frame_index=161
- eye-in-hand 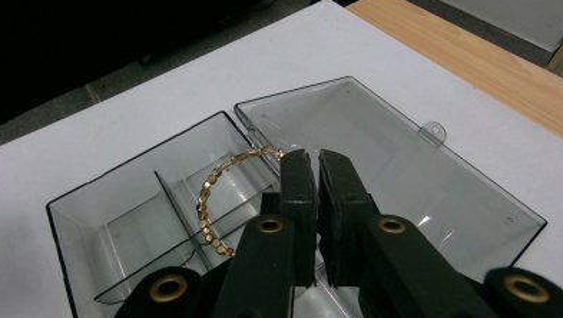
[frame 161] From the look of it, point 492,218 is 20 cm from the camera.
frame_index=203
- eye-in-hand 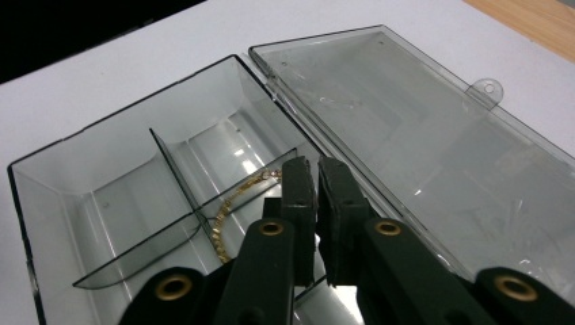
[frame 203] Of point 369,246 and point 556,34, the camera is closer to point 369,246.
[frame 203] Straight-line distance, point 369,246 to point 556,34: 31 cm.
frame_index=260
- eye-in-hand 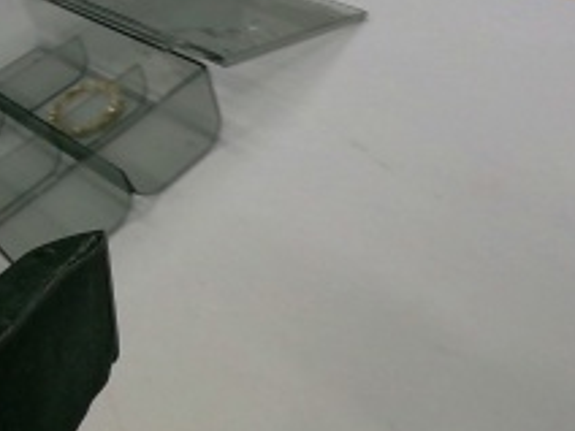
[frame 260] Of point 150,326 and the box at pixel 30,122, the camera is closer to point 150,326.
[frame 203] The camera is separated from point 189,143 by 19 cm.
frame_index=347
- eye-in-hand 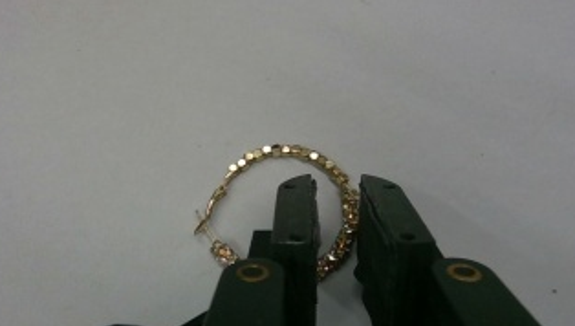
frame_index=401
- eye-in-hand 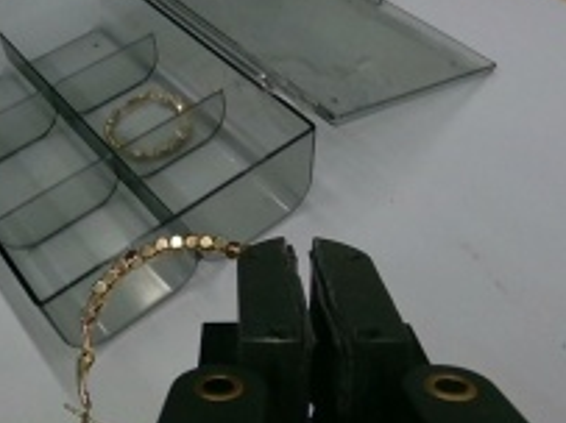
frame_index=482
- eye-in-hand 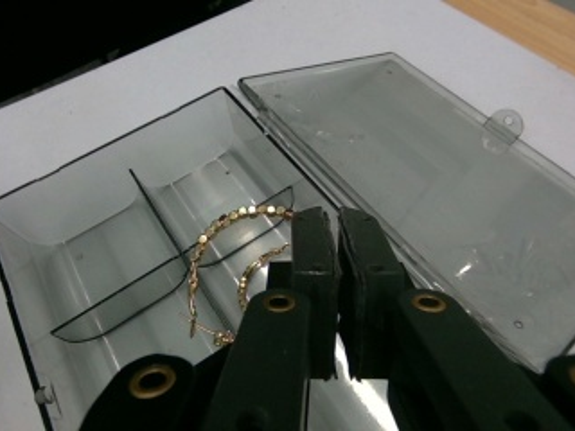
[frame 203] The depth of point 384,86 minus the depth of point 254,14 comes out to -6 cm.
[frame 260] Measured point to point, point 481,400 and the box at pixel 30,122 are 26 cm apart.
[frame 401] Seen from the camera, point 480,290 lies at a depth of 24 cm.
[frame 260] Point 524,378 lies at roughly 20 cm from the camera.
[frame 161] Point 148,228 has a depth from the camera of 22 cm.
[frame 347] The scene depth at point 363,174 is 11 cm.
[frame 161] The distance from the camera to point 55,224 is 18 cm.
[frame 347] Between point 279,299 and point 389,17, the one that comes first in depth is point 279,299.
